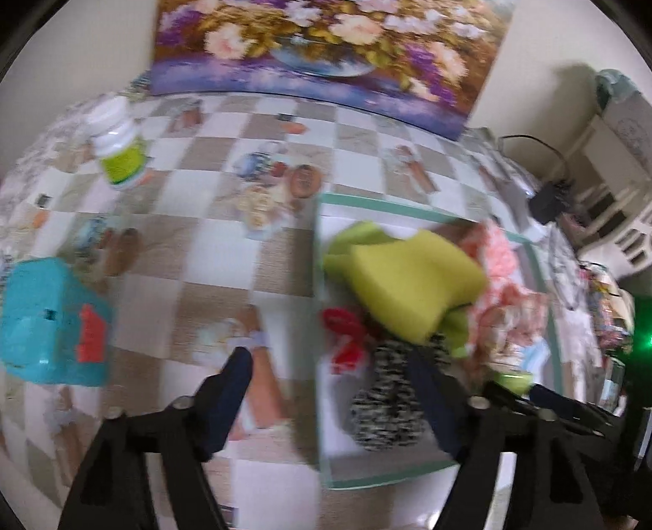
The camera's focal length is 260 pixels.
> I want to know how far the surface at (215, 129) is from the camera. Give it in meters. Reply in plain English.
Roughly 0.293 m from the viewpoint.
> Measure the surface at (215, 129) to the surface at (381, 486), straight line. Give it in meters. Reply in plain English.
Approximately 0.432 m.
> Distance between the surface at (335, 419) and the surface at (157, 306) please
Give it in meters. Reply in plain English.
Roughly 0.167 m in a straight line.
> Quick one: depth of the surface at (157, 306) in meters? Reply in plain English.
The depth is 0.179 m.
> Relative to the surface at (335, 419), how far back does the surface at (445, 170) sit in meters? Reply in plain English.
The surface at (445, 170) is farther by 0.176 m.
